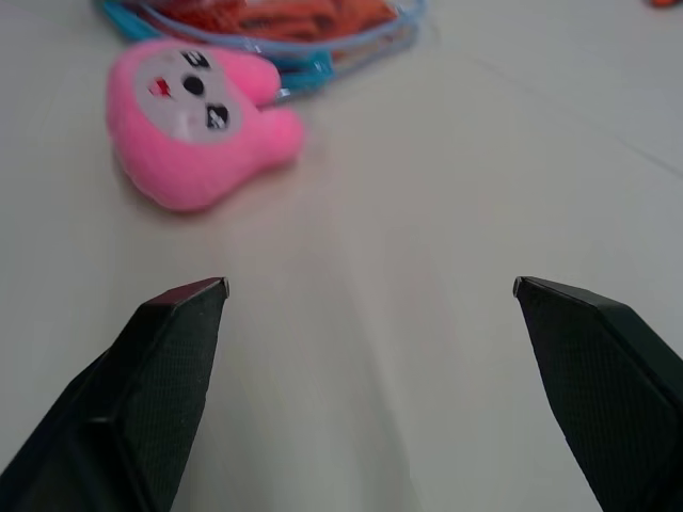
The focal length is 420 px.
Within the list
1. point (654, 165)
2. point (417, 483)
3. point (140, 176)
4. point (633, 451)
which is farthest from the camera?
point (654, 165)

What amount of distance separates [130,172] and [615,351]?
0.208 meters

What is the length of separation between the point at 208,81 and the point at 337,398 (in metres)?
0.170

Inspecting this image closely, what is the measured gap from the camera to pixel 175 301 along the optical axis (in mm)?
76

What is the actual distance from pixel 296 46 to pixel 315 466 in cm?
24.5

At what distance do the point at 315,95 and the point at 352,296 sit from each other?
16.2cm

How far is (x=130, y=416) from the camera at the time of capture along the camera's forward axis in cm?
5.7

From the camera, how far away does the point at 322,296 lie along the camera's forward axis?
209mm

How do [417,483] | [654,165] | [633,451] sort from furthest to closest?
[654,165], [417,483], [633,451]

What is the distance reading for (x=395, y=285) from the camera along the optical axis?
21.6 centimetres

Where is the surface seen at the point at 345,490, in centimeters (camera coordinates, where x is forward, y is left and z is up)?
(16.2, -0.3, -9.0)

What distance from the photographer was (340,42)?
0.314 m

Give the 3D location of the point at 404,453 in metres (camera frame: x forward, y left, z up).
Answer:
(0.171, -0.028, -0.081)

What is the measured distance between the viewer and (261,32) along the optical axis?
0.294 meters

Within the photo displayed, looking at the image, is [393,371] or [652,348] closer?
[652,348]

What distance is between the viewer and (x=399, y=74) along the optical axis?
323mm

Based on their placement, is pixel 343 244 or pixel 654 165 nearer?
pixel 343 244

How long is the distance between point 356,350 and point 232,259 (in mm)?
79

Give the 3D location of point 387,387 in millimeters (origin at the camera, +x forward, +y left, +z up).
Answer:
(186, -23, -58)

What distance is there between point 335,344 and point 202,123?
125 millimetres

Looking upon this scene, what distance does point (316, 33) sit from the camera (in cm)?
31.1

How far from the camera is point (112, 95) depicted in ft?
0.674
